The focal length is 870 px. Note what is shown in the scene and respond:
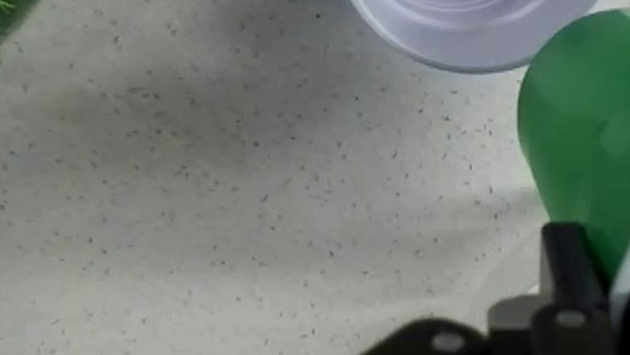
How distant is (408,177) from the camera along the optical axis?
422 mm

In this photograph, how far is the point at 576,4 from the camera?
0.904ft

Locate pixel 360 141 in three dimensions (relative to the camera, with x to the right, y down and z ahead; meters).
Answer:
(0.022, -0.017, 0.413)

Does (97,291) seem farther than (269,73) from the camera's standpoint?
Yes

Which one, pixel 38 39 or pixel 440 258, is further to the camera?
pixel 440 258

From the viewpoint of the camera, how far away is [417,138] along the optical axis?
0.413 metres

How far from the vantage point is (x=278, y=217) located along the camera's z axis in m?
0.429

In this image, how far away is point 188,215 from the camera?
42.6 centimetres

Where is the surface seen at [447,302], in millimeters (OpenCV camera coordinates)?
(70, 66, 452)

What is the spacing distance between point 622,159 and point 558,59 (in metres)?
0.066

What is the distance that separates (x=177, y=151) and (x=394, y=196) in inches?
4.12

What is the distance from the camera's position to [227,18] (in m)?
0.387

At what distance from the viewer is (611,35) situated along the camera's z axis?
7.91 inches

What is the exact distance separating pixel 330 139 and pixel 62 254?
140mm

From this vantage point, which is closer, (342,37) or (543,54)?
(543,54)

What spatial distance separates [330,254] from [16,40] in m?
0.172

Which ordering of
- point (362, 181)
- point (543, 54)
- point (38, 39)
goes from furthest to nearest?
point (362, 181), point (38, 39), point (543, 54)

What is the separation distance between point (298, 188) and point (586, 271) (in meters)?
0.285

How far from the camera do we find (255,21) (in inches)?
15.26

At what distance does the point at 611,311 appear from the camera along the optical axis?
0.136 meters

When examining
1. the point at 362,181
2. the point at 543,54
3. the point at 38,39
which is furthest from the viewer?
the point at 362,181

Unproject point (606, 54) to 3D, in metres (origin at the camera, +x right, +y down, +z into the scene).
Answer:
(0.066, -0.028, 0.192)

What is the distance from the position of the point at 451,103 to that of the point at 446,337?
29.6 cm
